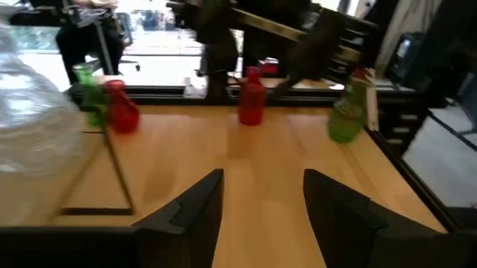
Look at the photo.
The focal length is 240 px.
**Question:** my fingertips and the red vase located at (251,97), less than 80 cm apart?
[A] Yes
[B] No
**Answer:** [A] Yes

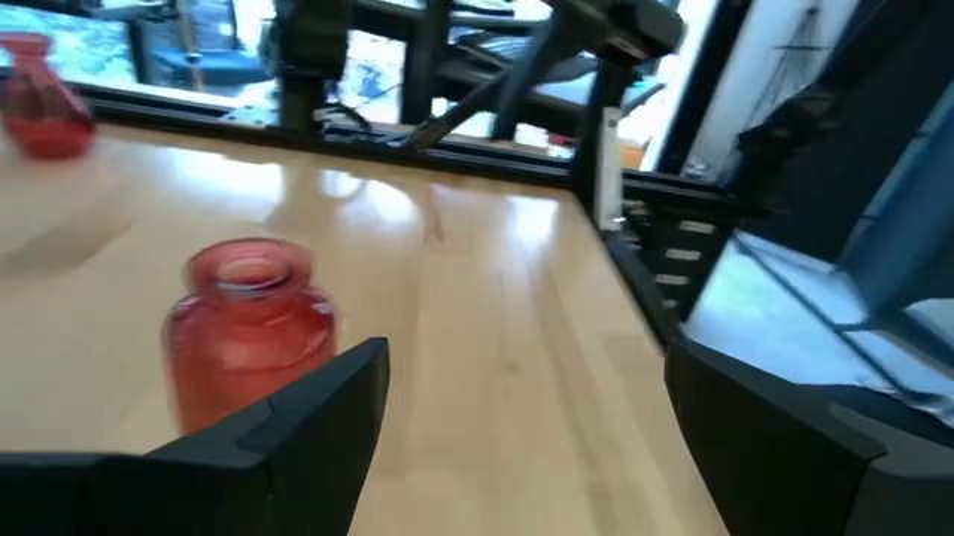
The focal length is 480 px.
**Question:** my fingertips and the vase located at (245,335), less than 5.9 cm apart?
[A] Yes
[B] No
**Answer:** [B] No

